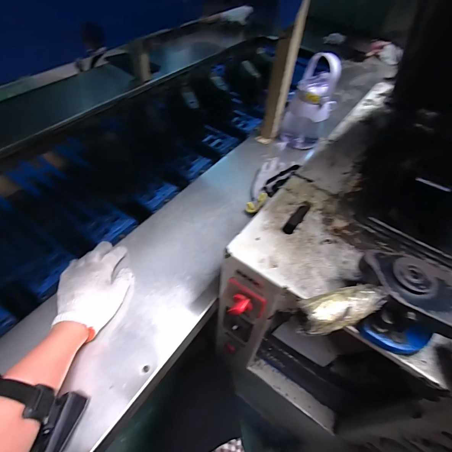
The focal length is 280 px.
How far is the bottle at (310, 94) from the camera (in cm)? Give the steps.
Endpoints: (334, 54), (289, 146)
True size ~ 27.4 cm
Size in pixels = sqrt((334 - 289)**2 + (146 - 54)**2) = 102 px
Depth = focal length * true size / size in pixels = 280 * 27.4 / 102 = 75.2 cm
